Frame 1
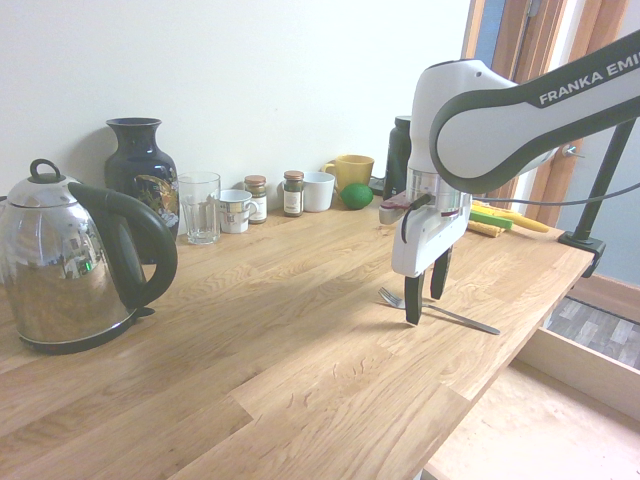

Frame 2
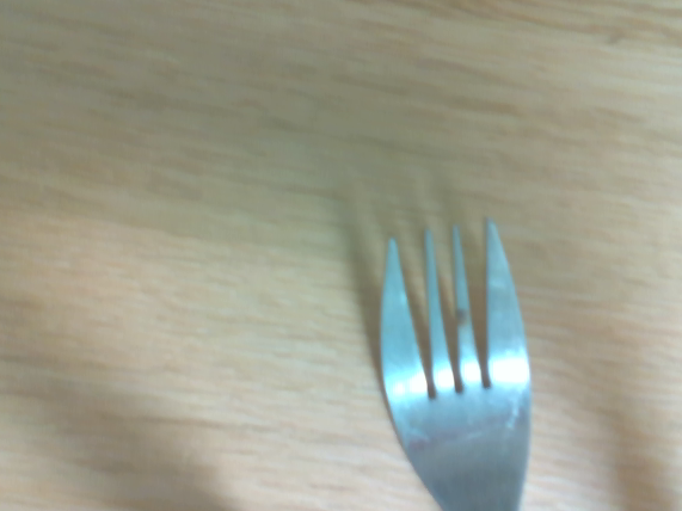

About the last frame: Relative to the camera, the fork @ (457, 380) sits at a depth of 0.14 meters.
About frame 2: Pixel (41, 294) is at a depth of 0.14 meters.
